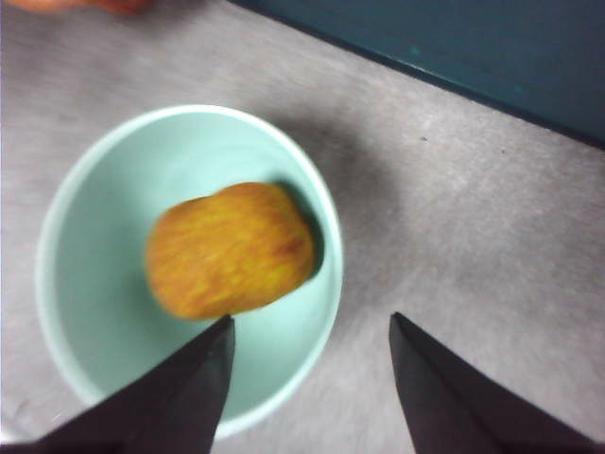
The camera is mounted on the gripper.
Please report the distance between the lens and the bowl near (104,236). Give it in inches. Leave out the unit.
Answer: 7
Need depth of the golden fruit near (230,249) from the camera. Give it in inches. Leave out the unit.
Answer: 6
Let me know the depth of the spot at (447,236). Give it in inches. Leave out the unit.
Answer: 7
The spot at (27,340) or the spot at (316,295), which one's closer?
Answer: spot at (316,295)
